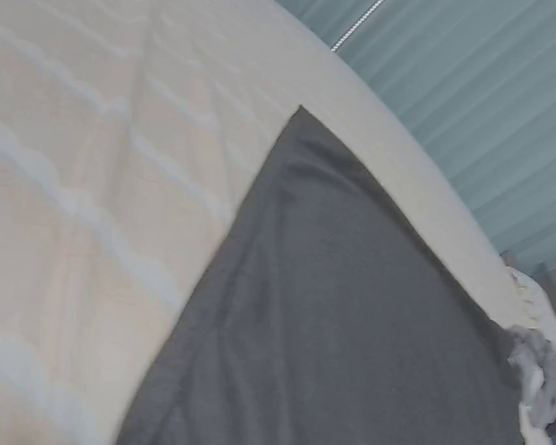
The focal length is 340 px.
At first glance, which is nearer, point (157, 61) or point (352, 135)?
point (157, 61)

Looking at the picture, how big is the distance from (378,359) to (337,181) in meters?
0.199

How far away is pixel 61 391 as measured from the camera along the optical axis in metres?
0.094

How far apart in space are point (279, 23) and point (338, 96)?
13.29 inches

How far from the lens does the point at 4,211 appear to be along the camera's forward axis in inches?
4.68

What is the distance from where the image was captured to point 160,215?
181mm

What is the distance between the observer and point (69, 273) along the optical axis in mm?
123

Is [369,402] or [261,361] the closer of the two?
[261,361]

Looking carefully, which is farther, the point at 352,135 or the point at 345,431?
the point at 352,135

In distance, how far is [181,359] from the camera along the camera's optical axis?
0.433 ft

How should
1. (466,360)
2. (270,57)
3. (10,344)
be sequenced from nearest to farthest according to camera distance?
(10,344) < (466,360) < (270,57)

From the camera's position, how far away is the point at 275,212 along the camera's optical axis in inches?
9.91

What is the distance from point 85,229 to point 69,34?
0.650 feet

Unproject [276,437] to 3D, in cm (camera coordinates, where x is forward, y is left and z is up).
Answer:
(13.6, -0.3, -9.7)

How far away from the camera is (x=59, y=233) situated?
13.1 cm

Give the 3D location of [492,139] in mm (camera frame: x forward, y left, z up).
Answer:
(1531, -988, 430)

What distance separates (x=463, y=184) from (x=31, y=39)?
1.817 meters

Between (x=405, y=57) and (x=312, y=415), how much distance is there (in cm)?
165.2

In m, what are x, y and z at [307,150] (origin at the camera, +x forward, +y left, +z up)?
(0.369, -0.031, 0.075)

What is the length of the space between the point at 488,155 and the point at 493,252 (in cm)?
51.7

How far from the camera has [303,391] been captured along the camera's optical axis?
0.544 ft

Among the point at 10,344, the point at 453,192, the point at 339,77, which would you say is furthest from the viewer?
the point at 453,192

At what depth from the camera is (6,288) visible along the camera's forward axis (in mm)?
101
